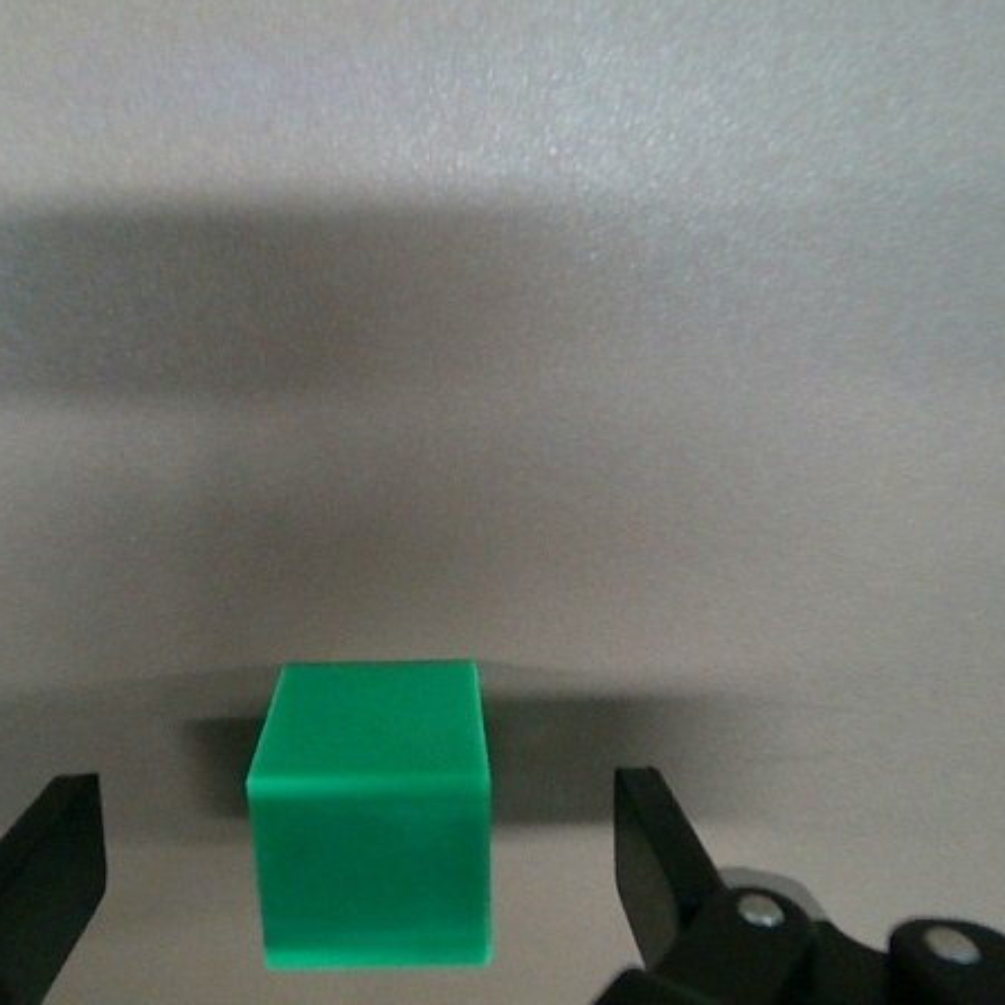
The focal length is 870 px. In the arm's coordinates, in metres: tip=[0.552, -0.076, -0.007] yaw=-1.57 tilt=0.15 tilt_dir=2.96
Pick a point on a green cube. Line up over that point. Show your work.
Green cube: at (369, 781)
Spot straight below the gripper: (359, 785)
Offset right in the picture: about 0.004 m
Offset up in the picture: about 0.023 m
Picture right, in the arm's axes = (cos(yaw), sin(yaw)) = (cos(-1.57), sin(-1.57)) = (0.001, -1.000)
Picture up, in the arm's axes = (-sin(yaw), cos(yaw)) = (1.000, 0.001)
Move = offset right * picture right + offset up * picture up = 0.004 * (0.001, -1.000) + 0.023 * (1.000, 0.001) = (0.023, -0.004) m
Target = tip + move = (0.552, -0.076) + (0.023, -0.004) = (0.575, -0.080) m
Length of the move = sqrt(0.023^2 + (-0.004)^2) = 0.023 m
Lined up before the move (within 0.02 m)? 0.023 >= 0.02, so no
